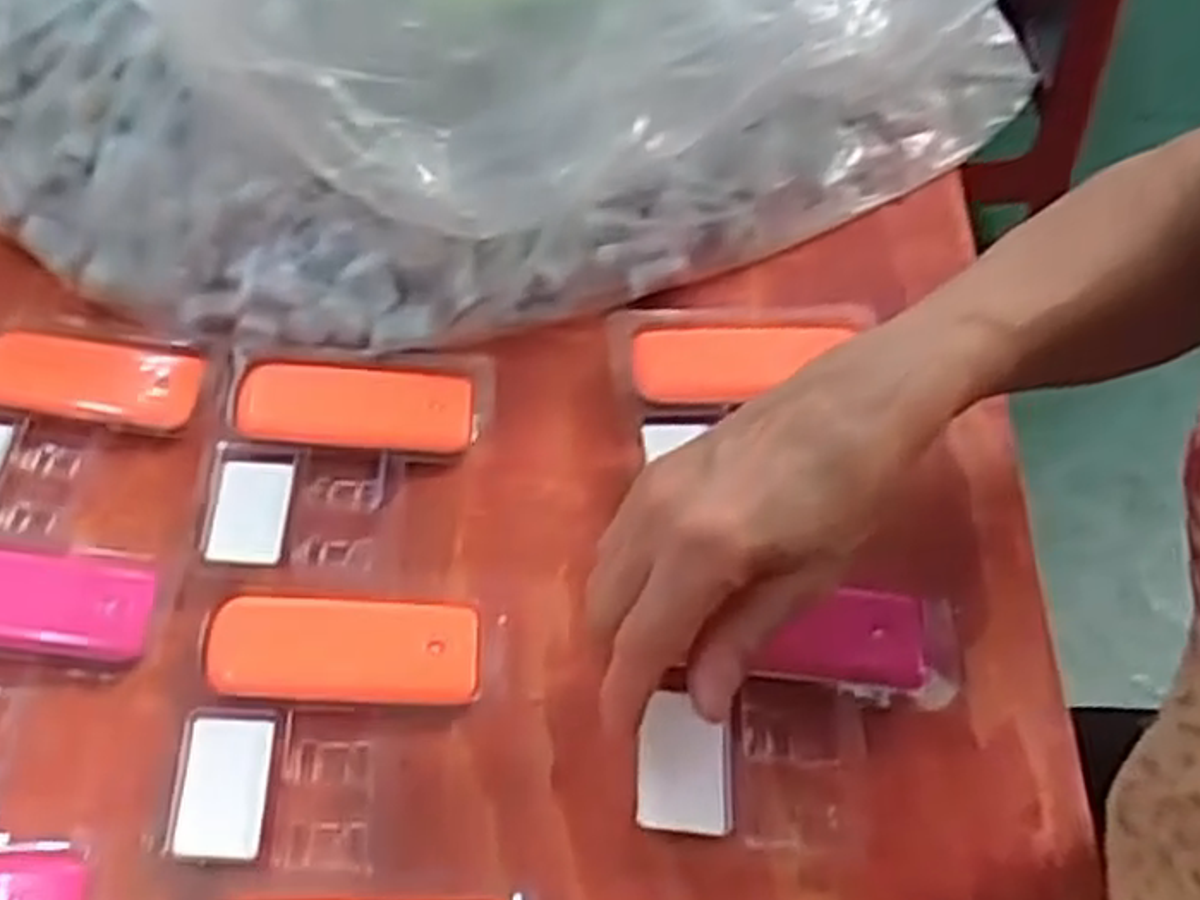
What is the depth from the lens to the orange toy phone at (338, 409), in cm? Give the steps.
Edges: (235, 400), (474, 417)
Physical span across the view ≈ 10.9 cm
Apparent span = √((474 - 235)² + (417 - 400)²) = 240 px
Focal length ≈ 1150 px
Distance from the camera = focal length × physical span / apparent span = 1150 × 10.9 / 240 = 52.2 cm
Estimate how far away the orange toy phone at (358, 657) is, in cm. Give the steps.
Edges: (203, 648), (479, 659)
Physical span across the view ≈ 10.9 cm
Apparent span = √((479 - 203)² + (659 - 648)²) = 276 px
Distance from the camera = focal length × physical span / apparent span = 1150 × 10.9 / 276 = 45.4 cm
